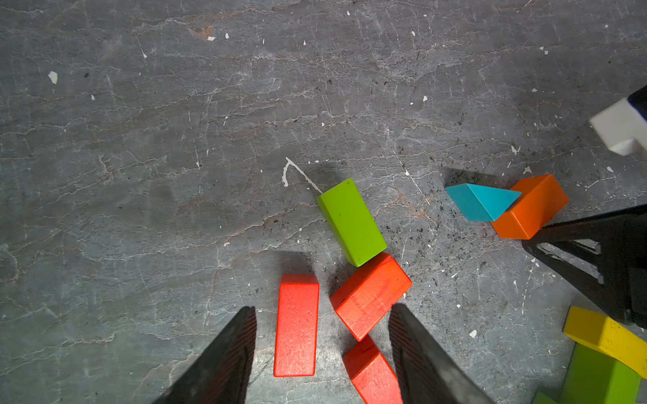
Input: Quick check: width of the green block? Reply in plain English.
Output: The green block measures 3.3cm across.
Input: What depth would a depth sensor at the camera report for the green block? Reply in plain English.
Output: The camera sees the green block at a depth of 17.8cm.
